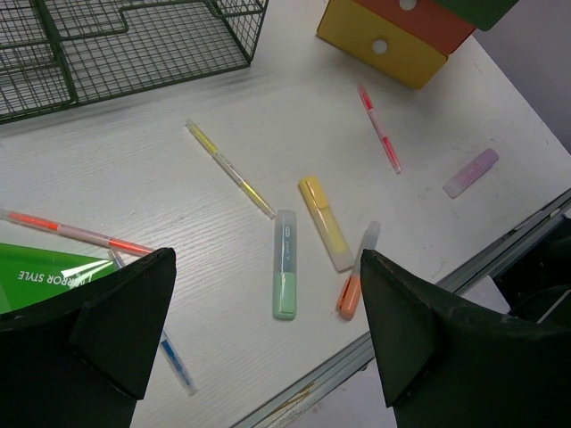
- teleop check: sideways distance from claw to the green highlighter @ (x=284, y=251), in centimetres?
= 1.0 right
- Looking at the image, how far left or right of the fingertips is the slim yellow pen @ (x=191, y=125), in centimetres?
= 10.0 left
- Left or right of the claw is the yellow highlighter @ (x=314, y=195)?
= right
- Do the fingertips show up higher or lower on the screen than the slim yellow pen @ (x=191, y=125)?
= lower
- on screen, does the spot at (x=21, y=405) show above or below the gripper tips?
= below
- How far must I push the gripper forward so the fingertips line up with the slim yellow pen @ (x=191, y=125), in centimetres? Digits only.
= 26.4
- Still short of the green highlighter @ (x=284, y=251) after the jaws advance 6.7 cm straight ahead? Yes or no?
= yes
